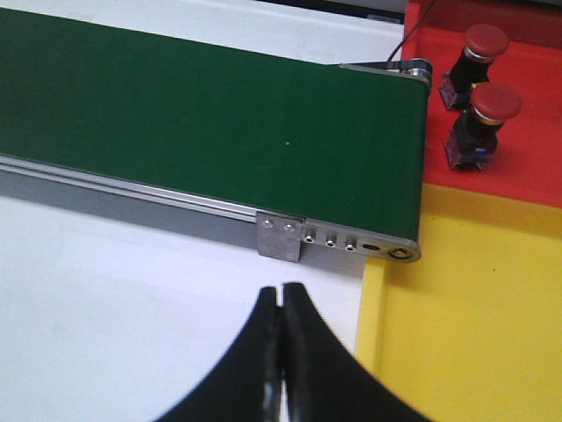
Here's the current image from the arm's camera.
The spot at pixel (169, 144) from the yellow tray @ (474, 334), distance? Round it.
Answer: 27 centimetres
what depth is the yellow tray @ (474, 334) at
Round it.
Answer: 32 centimetres
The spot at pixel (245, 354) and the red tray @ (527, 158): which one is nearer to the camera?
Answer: the spot at pixel (245, 354)
